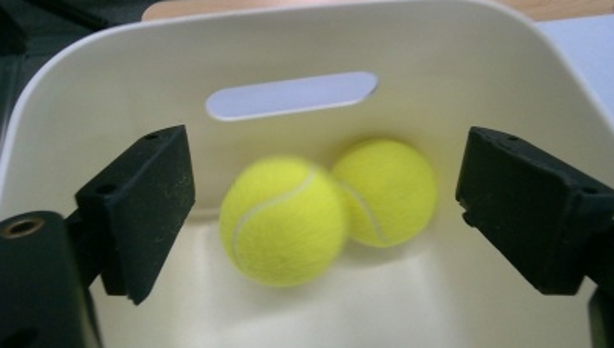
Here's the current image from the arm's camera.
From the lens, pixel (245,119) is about 7 in away.
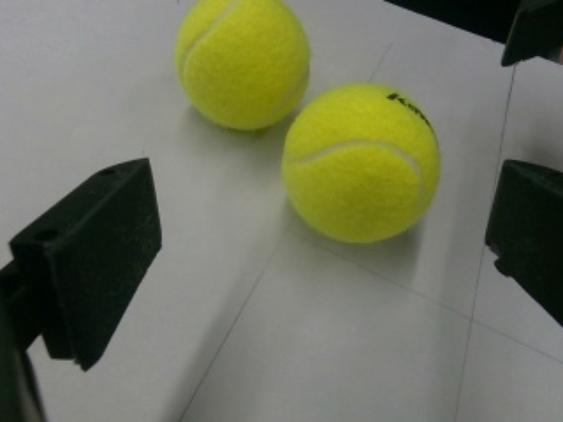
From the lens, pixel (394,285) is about 7 in away.
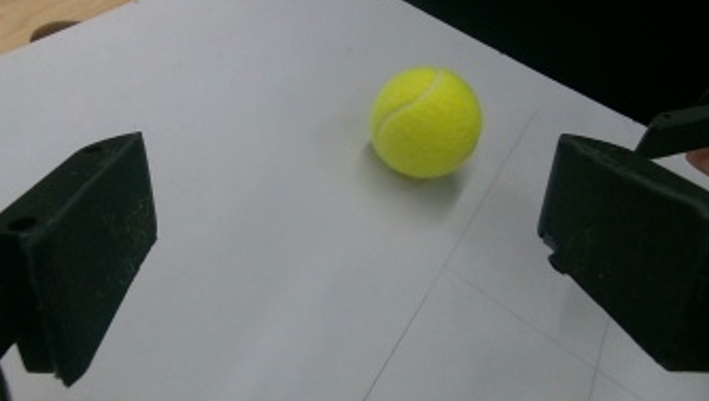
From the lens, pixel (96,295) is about 3 in away.
